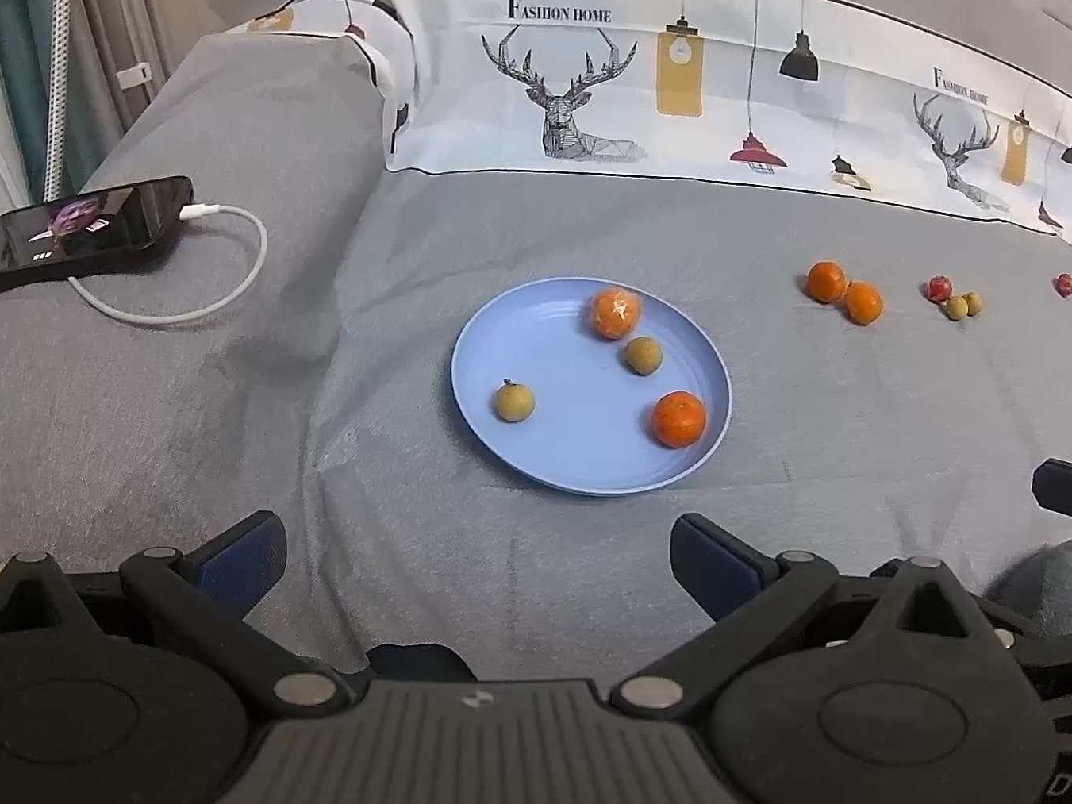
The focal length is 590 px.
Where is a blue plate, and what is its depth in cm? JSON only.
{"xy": [499, 353], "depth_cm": 43.5}
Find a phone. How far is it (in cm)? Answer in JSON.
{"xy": [78, 235], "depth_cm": 27.0}
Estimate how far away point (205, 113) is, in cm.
37.7
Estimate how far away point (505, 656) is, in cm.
30.3
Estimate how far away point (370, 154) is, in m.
0.495
